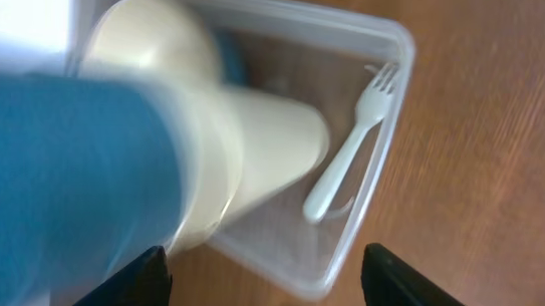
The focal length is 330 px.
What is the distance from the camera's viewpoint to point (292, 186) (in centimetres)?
33.5

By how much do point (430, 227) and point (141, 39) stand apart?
33.0 centimetres

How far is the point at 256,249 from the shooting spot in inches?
14.42

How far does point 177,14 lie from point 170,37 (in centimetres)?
7.7

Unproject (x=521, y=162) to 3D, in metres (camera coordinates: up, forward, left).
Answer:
(-0.007, 0.240, -0.184)

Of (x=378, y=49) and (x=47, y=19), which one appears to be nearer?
(x=378, y=49)

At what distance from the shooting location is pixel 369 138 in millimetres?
293

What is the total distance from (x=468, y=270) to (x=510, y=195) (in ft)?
0.23

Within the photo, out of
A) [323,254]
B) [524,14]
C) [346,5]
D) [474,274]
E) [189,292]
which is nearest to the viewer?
[524,14]

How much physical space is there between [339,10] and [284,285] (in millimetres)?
283

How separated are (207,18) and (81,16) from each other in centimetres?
25.2

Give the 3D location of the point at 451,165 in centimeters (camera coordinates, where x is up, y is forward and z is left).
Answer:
(-1.0, 26.3, -14.4)

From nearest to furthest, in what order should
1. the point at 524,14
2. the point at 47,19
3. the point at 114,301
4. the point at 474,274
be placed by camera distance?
the point at 114,301 → the point at 524,14 → the point at 474,274 → the point at 47,19

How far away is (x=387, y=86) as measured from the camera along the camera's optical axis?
0.28 m

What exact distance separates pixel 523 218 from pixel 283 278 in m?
0.22

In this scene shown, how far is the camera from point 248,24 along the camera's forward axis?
343 mm

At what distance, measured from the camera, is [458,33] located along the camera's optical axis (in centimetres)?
25.1

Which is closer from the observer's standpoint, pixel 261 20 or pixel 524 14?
pixel 524 14

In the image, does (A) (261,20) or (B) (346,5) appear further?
(A) (261,20)

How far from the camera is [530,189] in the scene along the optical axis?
9.42 inches

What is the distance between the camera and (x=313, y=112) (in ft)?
1.01

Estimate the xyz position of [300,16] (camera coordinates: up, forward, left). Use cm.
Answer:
(13.3, 31.3, -2.7)

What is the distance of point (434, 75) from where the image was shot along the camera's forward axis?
10.34 inches
